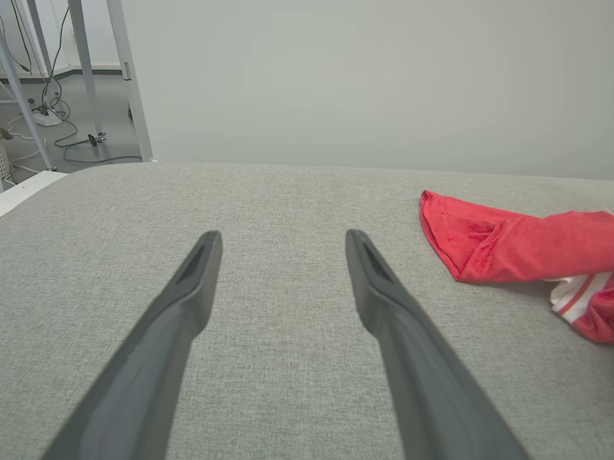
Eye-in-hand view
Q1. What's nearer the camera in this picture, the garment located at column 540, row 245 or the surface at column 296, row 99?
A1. The garment located at column 540, row 245.

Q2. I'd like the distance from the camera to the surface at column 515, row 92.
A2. 23.8 inches.

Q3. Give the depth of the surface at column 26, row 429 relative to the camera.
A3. 6.1 inches.

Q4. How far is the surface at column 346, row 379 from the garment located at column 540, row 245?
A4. 7.5 inches.

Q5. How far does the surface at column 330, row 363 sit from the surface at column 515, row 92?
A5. 25.3 inches.

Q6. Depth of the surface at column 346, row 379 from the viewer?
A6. 7.9 inches.

